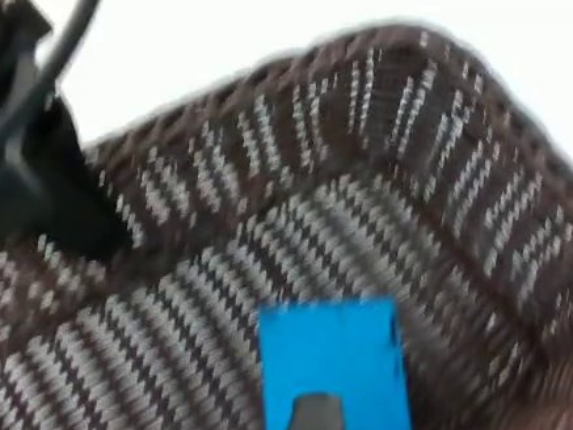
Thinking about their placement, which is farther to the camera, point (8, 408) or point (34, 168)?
point (8, 408)

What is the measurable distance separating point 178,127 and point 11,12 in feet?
0.431

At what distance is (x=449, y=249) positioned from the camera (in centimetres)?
48.5

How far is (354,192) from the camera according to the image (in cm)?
51.1

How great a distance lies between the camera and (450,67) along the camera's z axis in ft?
1.406

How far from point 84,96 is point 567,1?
39.1cm

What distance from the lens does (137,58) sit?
2.031ft

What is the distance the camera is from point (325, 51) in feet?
1.418

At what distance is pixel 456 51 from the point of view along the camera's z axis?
43.1 centimetres

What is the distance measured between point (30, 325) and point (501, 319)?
0.269m

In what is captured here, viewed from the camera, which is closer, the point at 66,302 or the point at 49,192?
the point at 49,192

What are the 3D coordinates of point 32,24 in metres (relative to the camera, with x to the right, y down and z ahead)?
(-0.090, -0.068, 0.289)

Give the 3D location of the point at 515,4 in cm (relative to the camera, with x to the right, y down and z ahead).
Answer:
(18.6, -17.0, 65.4)

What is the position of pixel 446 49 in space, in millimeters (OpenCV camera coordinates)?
(86, -89, 432)

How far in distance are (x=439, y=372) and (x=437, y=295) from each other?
0.159ft

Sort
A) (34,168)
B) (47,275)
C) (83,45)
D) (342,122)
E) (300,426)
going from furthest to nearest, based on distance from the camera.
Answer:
(83,45) → (342,122) → (47,275) → (34,168) → (300,426)

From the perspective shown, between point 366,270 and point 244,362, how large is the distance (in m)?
0.093

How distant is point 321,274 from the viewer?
480 mm

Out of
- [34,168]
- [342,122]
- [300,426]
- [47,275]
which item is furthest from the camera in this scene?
[342,122]

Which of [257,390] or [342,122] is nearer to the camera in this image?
[257,390]

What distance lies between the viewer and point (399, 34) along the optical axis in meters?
0.435

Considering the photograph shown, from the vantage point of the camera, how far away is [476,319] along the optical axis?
0.464 meters

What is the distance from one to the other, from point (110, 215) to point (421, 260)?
0.738 feet
